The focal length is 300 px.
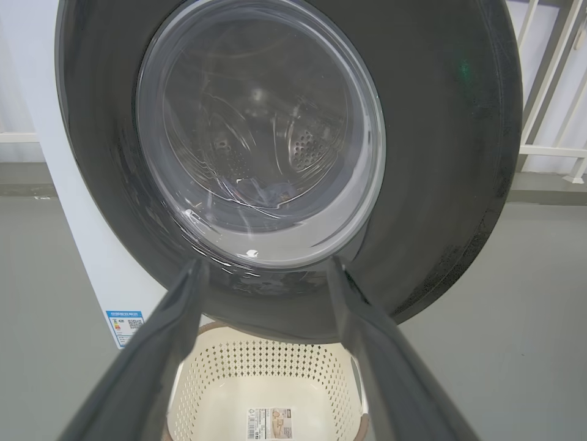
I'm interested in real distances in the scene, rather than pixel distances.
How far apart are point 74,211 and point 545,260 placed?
128.2 centimetres

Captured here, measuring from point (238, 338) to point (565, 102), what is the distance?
1667 mm

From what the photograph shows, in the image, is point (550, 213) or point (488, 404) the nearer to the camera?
point (488, 404)

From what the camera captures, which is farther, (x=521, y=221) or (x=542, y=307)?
(x=521, y=221)

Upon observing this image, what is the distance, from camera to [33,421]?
464 millimetres

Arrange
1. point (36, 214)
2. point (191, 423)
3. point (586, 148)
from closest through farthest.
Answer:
point (191, 423) < point (36, 214) < point (586, 148)

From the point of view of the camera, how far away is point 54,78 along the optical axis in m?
0.317

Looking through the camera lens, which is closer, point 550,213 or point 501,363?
point 501,363

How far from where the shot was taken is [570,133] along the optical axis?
136.2 centimetres

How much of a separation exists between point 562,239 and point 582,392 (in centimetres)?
70.1

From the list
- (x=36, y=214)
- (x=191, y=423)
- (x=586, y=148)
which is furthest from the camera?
(x=586, y=148)

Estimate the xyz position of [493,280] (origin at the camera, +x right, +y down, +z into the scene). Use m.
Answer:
(0.576, 0.173, 0.876)

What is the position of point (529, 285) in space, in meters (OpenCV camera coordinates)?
(0.673, 0.185, 0.864)

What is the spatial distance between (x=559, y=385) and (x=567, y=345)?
135 millimetres

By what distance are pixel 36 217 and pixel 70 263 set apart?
0.382m

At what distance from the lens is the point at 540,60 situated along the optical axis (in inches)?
47.71

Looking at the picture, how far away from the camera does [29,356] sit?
563 millimetres

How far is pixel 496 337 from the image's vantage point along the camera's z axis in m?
0.697

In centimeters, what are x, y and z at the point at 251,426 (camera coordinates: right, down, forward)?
(-7.1, 34.9, 49.7)

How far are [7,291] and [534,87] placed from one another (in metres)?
2.006

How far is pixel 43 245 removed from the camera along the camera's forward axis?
2.837ft

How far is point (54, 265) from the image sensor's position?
0.798 metres

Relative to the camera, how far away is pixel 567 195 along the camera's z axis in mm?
1337
